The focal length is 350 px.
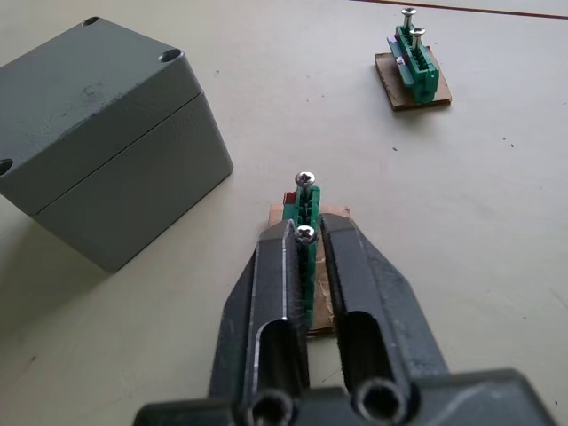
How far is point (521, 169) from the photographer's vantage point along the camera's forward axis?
13.1 cm

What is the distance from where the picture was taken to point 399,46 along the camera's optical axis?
0.170 meters

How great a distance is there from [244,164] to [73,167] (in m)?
0.069

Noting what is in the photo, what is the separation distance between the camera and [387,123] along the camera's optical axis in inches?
6.12

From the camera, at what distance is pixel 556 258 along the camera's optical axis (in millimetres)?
110

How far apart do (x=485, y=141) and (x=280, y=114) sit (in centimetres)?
9.2

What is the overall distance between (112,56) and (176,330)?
0.099m

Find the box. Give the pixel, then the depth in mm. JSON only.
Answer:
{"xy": [110, 164], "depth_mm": 111}

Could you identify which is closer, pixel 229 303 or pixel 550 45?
pixel 229 303

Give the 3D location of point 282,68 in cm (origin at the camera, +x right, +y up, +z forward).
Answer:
(-0.1, 8.0, 19.1)

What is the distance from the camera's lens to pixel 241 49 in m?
0.208

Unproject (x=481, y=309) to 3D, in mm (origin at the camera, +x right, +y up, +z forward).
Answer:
(60, -29, 104)

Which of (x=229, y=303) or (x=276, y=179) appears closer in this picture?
(x=229, y=303)

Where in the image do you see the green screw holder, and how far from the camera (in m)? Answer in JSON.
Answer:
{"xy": [306, 244], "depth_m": 0.101}

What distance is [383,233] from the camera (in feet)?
0.404

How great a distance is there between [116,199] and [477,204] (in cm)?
12.9

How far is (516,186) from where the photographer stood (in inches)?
5.01

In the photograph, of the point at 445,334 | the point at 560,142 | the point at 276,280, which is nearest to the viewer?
the point at 276,280

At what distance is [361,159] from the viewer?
146mm
